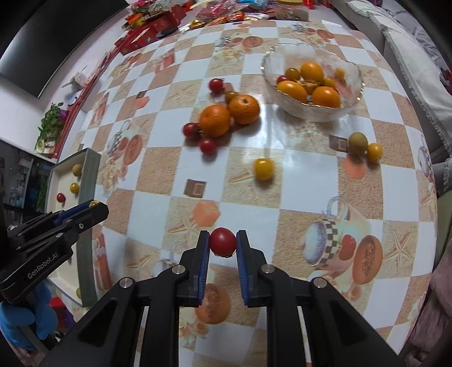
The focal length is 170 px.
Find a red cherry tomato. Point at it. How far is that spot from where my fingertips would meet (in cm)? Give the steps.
Where the fingertips would meet: at (223, 240), depth ≈ 12.9 cm
Red cherry tomato: at (223, 242), depth ≈ 11.2 cm
Ahead = object depth − fingertip depth = 11.2 − 12.9 = -1.7 cm
Right of the fingertips ≈ 0.0 cm
Down from the fingertips ≈ -0.4 cm
Distance = √(ahead² + right² + down²) = √((-1.7)² + 0.0² + (-0.4)²) = 1.7 cm
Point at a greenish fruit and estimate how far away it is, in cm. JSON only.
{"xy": [358, 143], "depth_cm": 13.6}
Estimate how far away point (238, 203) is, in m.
0.180
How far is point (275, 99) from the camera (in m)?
0.165
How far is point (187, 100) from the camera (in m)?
0.237
